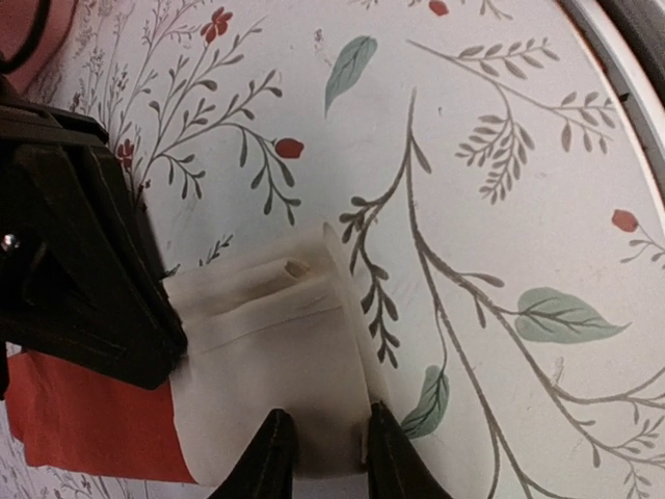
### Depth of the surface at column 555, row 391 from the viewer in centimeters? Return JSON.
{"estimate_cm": 7.7}

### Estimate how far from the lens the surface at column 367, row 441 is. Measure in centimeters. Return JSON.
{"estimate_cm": 8.6}

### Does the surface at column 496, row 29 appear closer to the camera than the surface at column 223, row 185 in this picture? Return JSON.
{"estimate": true}

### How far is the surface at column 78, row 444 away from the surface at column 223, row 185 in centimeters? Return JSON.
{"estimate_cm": 16.2}

